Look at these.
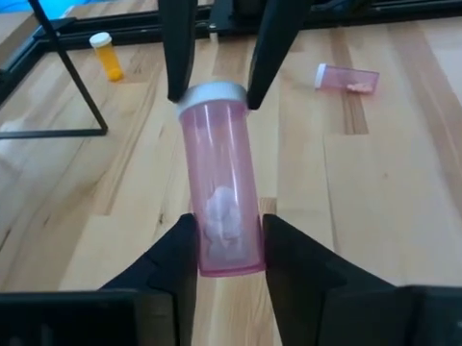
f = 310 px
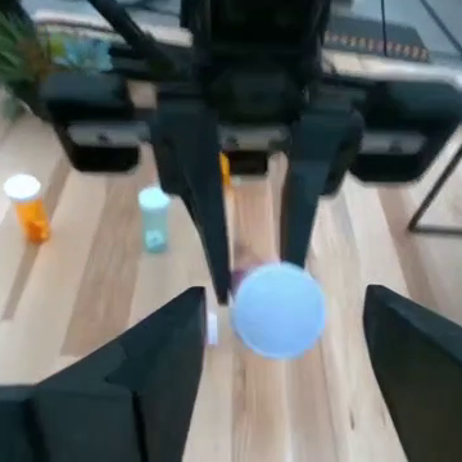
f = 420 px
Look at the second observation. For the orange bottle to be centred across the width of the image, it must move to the right.
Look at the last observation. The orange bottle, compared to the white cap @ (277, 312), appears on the left side in the image.
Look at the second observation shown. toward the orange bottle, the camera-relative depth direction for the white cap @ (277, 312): farther
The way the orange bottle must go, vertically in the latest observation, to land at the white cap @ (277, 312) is down.
